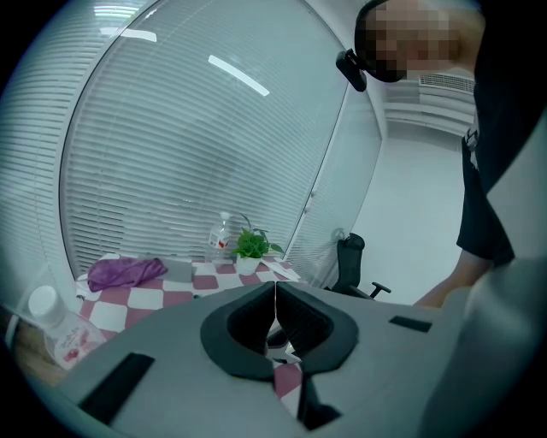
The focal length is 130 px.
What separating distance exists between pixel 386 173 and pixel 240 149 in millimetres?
1816

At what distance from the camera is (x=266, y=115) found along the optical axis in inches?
17.78

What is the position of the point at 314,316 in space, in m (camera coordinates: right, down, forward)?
(0.023, 0.056, 0.061)

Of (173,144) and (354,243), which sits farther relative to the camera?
(354,243)

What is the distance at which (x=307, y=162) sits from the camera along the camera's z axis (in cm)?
67.4

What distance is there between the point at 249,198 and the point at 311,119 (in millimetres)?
544

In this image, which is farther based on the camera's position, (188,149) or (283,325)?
(188,149)

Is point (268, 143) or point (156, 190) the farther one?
point (268, 143)

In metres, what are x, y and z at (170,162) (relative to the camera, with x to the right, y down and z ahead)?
(-0.339, -0.184, 0.332)

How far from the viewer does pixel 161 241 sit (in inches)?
15.34

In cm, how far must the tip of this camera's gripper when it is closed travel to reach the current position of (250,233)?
43.8

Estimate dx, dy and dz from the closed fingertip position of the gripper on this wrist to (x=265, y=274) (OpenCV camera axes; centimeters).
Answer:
(-5.2, 20.1, 45.1)

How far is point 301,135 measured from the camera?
1.920ft

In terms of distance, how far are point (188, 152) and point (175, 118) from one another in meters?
0.123

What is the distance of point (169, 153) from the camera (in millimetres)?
320

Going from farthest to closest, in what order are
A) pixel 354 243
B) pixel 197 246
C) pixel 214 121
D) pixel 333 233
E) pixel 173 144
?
pixel 354 243 → pixel 333 233 → pixel 197 246 → pixel 214 121 → pixel 173 144

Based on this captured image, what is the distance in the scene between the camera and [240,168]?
485 mm

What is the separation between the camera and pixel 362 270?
4.522 ft

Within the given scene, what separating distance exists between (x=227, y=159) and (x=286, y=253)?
0.645m

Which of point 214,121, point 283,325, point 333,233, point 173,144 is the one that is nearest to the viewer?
point 283,325

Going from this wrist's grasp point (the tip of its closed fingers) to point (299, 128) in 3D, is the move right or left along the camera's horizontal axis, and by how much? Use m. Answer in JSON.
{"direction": "right", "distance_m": 0.116}

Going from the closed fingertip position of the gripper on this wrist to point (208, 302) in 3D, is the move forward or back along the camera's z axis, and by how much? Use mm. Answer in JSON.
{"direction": "back", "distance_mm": 43}

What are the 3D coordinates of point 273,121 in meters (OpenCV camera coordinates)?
(-0.008, -0.418, 0.480)

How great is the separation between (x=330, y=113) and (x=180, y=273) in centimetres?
110.8

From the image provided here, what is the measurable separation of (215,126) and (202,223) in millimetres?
368

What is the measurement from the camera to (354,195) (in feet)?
3.999

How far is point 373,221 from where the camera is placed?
54.00 inches
